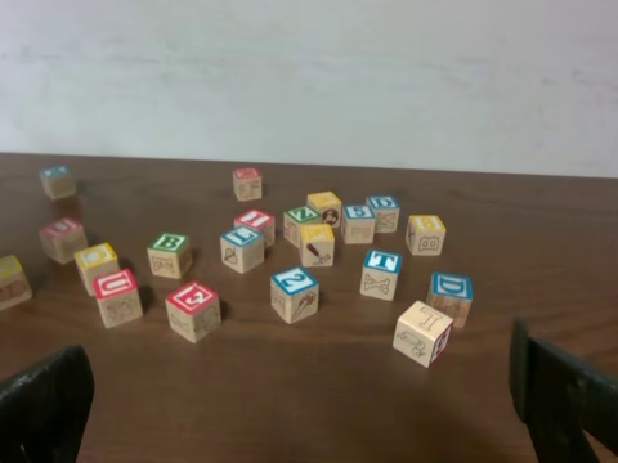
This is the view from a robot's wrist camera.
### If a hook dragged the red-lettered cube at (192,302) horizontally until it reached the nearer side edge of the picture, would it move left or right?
Left

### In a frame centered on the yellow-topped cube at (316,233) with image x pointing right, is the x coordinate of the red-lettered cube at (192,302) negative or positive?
Negative

